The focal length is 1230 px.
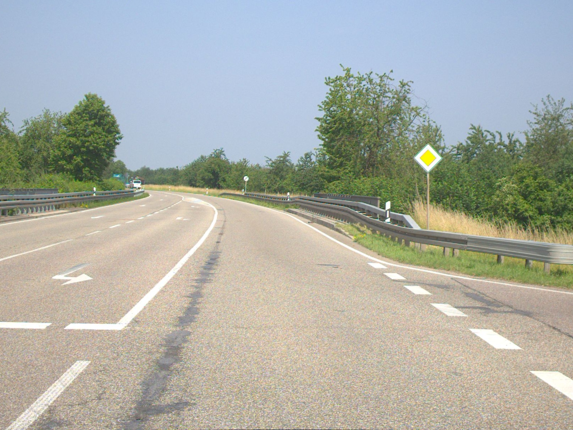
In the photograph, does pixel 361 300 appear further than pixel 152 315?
Yes

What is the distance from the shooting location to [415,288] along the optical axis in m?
17.1

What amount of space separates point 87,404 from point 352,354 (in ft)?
9.92

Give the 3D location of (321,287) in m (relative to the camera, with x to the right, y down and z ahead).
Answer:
(0.48, 0.99, 16.84)

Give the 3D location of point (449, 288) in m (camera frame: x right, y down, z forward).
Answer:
(2.29, 1.03, 17.21)

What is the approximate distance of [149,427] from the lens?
7447 mm

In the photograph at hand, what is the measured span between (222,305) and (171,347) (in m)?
3.38

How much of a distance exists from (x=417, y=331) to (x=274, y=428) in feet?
16.3

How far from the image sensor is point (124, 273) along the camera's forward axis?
1847 centimetres

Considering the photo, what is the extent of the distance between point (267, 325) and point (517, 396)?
414 cm

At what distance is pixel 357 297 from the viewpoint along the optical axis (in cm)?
1550

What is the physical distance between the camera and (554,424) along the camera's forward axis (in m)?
7.71

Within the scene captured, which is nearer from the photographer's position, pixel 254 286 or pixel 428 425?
pixel 428 425

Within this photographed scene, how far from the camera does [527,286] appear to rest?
59.3ft

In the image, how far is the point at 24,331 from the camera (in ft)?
37.9

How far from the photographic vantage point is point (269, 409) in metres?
7.94

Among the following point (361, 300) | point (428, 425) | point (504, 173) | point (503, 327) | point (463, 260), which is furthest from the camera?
point (504, 173)

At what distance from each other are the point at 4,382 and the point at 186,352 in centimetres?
214

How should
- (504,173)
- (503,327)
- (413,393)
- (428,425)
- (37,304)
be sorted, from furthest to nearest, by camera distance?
(504,173)
(37,304)
(503,327)
(413,393)
(428,425)

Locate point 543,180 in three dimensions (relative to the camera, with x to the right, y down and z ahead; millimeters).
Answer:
(14427, -1902, 68874)

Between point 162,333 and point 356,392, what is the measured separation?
344 cm

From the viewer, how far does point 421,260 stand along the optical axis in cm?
2292
